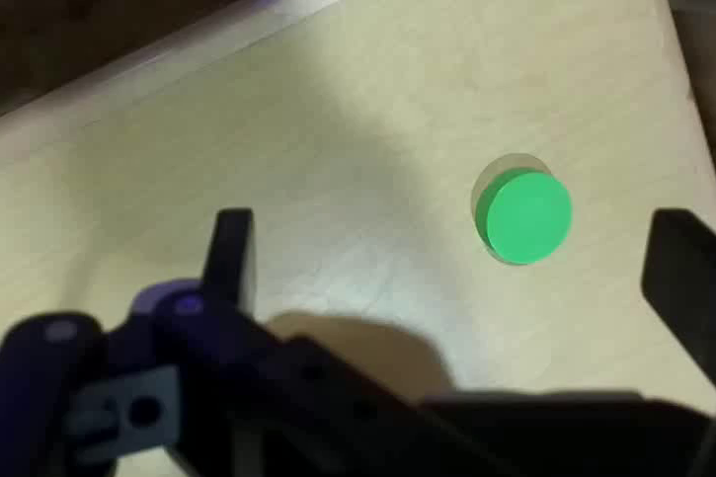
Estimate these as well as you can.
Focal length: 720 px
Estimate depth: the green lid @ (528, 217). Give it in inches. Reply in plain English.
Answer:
The range from the camera to the green lid @ (528, 217) is 21 inches.
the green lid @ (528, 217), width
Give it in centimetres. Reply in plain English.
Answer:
From the image, the width of the green lid @ (528, 217) is estimated at 7 centimetres.
